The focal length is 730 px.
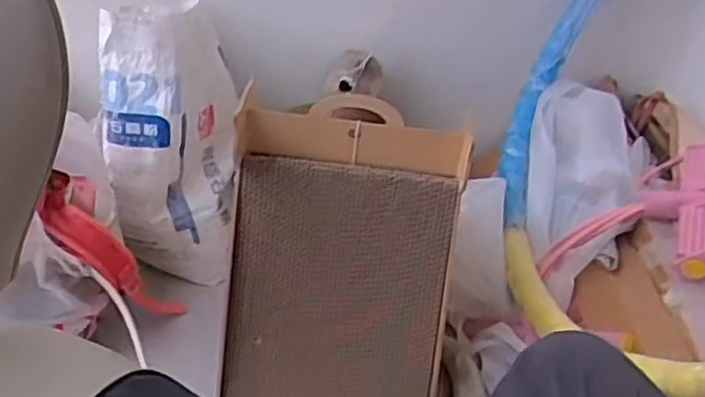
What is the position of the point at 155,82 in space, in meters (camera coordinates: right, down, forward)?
(-0.296, -0.174, 1.103)

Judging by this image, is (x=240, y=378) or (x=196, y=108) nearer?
(x=240, y=378)

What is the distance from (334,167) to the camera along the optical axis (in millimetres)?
889

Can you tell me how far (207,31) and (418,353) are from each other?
0.611 metres

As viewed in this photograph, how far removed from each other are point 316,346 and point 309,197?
19.6 centimetres

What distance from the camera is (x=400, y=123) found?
0.892m

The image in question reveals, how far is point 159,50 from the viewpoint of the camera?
1.078 m

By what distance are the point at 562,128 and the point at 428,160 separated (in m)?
0.350

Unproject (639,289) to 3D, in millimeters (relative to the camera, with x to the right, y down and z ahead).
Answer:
(404, 128, 1032)

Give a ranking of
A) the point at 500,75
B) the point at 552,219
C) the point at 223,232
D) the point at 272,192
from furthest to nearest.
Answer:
the point at 500,75
the point at 223,232
the point at 552,219
the point at 272,192

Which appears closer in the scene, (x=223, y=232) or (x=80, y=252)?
(x=80, y=252)

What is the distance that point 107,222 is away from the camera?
1076 millimetres

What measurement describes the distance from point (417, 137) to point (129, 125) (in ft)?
1.535

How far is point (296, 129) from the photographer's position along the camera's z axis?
87.9cm

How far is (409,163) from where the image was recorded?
0.936 metres

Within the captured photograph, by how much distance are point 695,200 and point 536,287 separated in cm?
25.1

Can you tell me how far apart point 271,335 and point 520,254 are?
0.412m

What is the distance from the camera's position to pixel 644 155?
1124 mm

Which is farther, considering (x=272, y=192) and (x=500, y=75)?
(x=500, y=75)

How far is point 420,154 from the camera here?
0.921m

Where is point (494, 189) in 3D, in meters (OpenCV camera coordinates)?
(0.228, -0.015, 1.183)

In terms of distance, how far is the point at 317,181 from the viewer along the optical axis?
888 millimetres

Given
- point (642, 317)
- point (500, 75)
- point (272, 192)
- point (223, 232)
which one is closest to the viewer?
point (272, 192)
